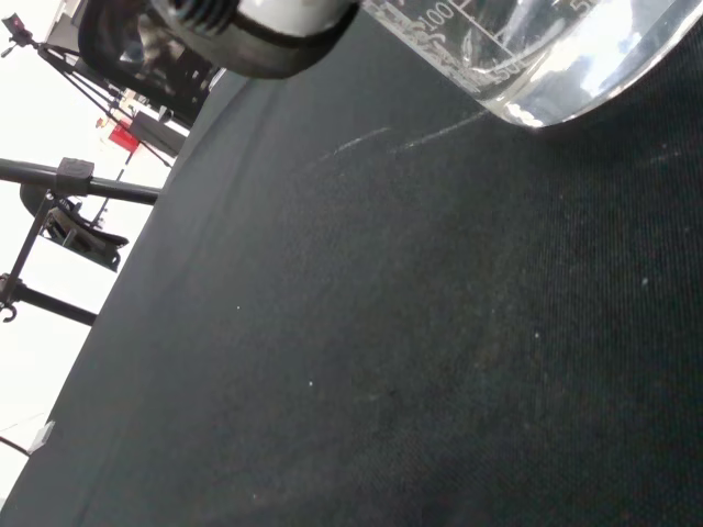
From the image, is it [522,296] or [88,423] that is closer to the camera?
[522,296]

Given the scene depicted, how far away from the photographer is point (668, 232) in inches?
4.20

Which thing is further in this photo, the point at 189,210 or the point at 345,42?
the point at 189,210

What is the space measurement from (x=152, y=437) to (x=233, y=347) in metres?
0.061

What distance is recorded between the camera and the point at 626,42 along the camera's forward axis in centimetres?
12.4

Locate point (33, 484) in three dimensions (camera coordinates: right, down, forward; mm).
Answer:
(-204, 140, 430)

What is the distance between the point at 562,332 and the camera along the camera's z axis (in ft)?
0.376

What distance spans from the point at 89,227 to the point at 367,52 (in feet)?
9.567

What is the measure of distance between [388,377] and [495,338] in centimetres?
3.3

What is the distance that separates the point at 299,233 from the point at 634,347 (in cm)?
16.7

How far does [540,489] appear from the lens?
102 mm

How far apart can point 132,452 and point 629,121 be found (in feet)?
0.790

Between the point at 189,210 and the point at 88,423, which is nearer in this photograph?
the point at 88,423

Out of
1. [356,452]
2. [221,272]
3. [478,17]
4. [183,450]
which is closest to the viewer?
[478,17]

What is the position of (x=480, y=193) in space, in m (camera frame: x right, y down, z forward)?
(0.030, -0.017, 0.159)

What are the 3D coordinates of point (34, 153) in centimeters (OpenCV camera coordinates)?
(-233.2, -81.5, 494.2)

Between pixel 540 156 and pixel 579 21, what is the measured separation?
1.20 inches

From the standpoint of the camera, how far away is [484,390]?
12.3 cm

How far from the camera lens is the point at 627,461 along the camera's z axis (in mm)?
92

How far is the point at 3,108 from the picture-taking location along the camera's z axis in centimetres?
477.6

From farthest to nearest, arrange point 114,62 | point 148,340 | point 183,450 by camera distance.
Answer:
point 114,62
point 148,340
point 183,450

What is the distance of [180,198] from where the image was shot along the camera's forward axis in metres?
0.529

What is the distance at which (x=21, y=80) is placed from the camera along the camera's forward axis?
16.109 ft
